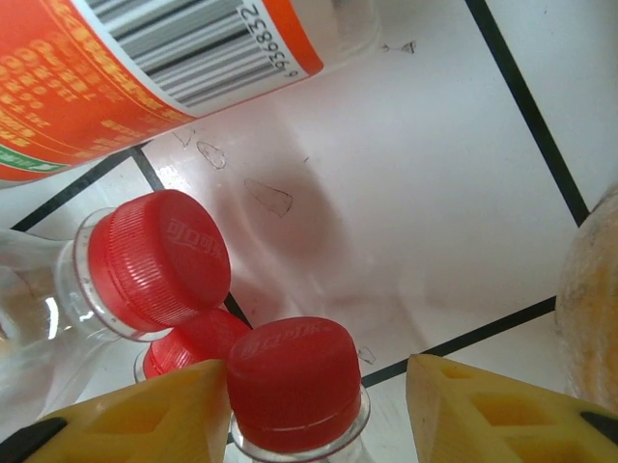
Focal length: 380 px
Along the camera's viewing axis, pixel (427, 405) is 3 inches out.
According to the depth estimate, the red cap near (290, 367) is 3 inches from the camera.
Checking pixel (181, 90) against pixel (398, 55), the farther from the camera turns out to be pixel (398, 55).
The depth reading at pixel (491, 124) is 4 inches.
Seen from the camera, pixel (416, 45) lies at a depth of 4 inches.
